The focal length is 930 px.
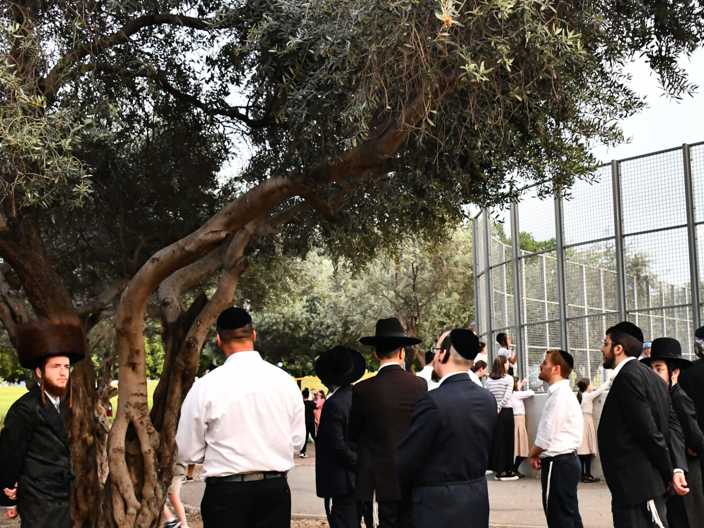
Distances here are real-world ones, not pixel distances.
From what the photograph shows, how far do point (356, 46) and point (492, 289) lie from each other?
13.8m

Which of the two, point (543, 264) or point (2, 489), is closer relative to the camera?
point (2, 489)

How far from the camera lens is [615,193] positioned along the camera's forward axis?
14453mm

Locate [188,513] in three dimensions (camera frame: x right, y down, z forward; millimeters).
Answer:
(-2200, 3387, 12900)

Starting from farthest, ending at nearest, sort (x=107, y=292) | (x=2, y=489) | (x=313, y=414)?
1. (x=313, y=414)
2. (x=107, y=292)
3. (x=2, y=489)

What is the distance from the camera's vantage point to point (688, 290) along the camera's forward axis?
1298 centimetres

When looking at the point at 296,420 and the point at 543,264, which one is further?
the point at 543,264

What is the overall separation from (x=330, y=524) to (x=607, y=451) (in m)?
2.46

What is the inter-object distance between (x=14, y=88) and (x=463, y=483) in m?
3.76

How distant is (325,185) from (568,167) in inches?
83.4

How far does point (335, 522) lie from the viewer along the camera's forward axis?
721 cm

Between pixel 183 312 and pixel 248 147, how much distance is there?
2.01 meters

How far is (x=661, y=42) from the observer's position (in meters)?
7.12

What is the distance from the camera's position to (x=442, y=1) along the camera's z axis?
5387mm

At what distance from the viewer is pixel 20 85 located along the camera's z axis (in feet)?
21.0

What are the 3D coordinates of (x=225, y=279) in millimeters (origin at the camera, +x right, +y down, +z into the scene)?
(-1033, 132, 7938)

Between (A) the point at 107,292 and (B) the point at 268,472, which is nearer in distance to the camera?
(B) the point at 268,472

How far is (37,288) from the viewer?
8.02 m

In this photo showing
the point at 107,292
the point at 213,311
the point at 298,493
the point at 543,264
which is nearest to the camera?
the point at 213,311

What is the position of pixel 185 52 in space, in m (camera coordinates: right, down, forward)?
(-1.53, -1.97, 9.05)

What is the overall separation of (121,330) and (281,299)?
859 centimetres

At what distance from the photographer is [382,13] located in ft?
19.5

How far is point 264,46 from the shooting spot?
296 inches
